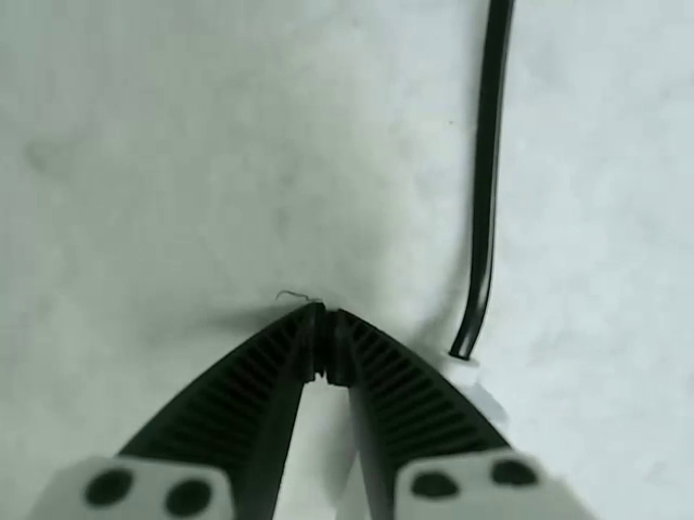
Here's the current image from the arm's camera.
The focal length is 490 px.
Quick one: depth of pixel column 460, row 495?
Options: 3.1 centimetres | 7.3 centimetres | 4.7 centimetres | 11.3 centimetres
7.3 centimetres
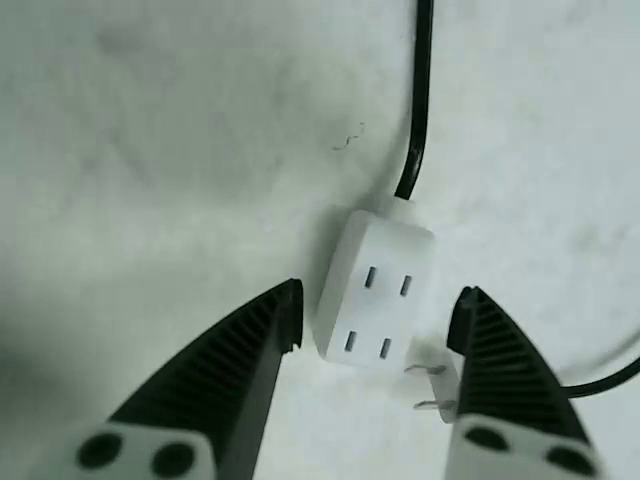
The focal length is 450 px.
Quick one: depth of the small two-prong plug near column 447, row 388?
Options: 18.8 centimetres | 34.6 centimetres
18.8 centimetres
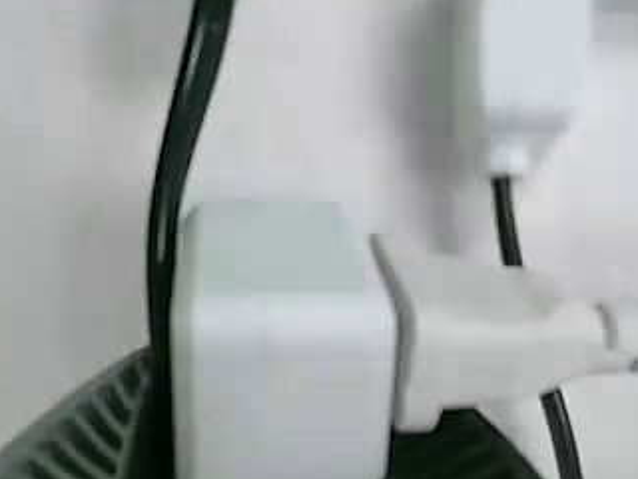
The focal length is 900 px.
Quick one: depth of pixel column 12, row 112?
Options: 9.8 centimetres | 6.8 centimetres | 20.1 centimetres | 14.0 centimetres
20.1 centimetres
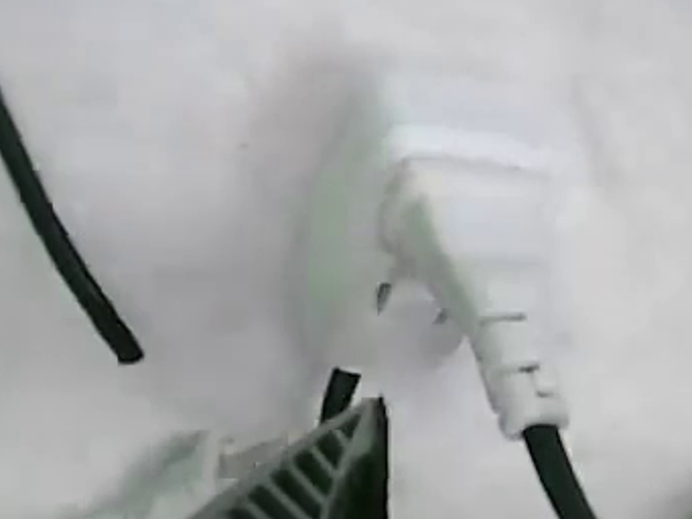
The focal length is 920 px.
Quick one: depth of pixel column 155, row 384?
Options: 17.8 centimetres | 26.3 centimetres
17.8 centimetres
